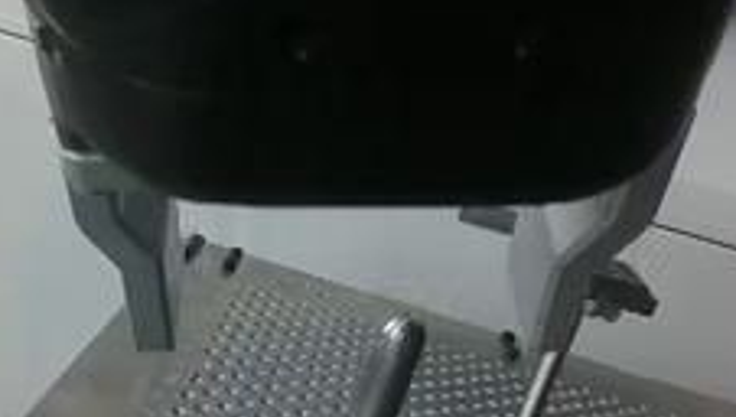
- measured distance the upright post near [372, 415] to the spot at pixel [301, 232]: 39.2 inches
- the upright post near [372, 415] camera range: 9.5 inches
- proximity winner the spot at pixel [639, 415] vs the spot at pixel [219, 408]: the spot at pixel [219, 408]
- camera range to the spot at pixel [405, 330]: 9.3 inches
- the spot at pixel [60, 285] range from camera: 49.5 inches
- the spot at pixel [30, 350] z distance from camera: 50.5 inches
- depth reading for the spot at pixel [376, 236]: 48.4 inches
